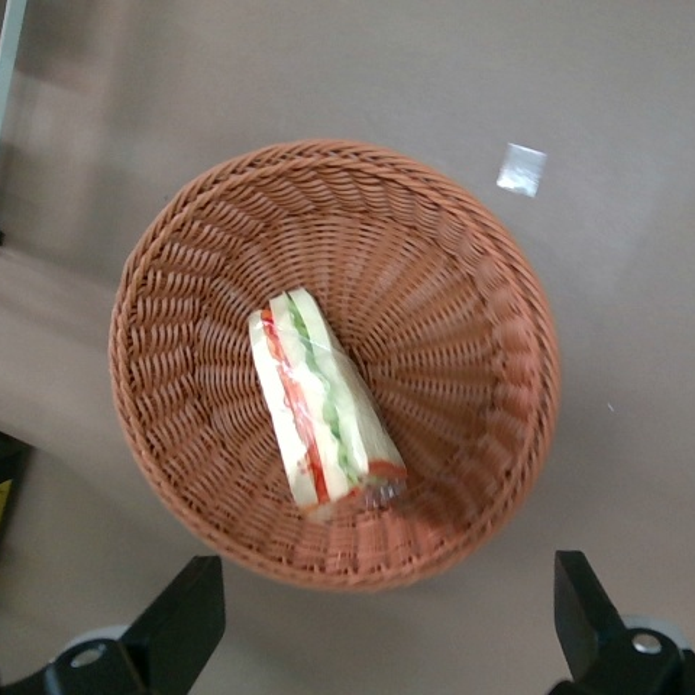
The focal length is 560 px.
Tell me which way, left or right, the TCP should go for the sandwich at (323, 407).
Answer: Left
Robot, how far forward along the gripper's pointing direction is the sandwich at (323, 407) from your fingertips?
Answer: 159 millimetres
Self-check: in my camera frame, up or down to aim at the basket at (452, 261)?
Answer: Up
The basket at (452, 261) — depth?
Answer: 384 millimetres
